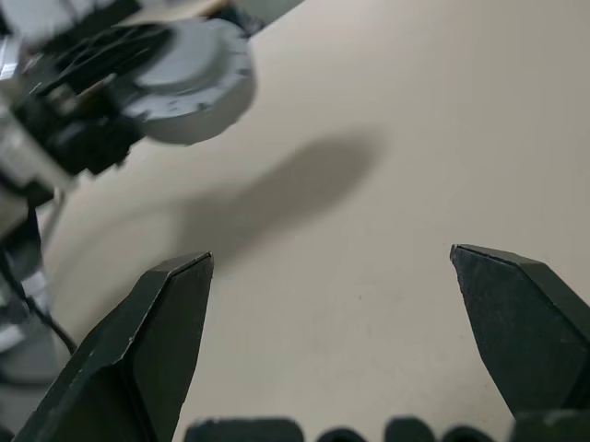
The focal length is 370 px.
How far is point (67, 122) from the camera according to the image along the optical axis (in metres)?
0.201

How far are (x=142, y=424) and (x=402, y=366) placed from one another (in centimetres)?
11.6

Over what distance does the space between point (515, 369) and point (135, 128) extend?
8.29 inches

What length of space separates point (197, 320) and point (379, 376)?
9.9cm

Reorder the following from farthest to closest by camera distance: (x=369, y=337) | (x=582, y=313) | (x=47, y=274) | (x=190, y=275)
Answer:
(x=47, y=274), (x=369, y=337), (x=190, y=275), (x=582, y=313)

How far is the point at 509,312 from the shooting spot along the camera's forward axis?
77 mm

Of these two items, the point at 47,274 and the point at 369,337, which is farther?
the point at 47,274

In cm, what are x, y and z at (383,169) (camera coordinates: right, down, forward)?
(7.0, -3.6, 26.9)

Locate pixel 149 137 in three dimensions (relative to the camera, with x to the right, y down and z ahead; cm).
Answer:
(-8.2, -4.8, 21.4)

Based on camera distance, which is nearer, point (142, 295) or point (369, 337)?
point (142, 295)

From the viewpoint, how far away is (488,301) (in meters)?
0.085

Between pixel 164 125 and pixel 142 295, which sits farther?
pixel 164 125

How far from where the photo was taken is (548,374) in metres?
0.066

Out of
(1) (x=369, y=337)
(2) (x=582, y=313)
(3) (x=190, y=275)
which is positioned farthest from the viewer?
(1) (x=369, y=337)

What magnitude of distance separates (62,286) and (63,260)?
4.7 cm

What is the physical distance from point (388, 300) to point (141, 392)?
0.480 feet

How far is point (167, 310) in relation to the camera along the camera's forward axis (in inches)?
2.78

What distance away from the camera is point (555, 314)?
0.213ft

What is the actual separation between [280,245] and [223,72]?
116 millimetres

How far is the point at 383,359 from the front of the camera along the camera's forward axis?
0.160 metres

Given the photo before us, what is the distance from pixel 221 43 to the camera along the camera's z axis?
21.3cm

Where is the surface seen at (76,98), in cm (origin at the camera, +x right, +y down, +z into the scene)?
(-11.7, -6.6, 19.9)

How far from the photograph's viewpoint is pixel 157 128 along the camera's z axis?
20.3 centimetres
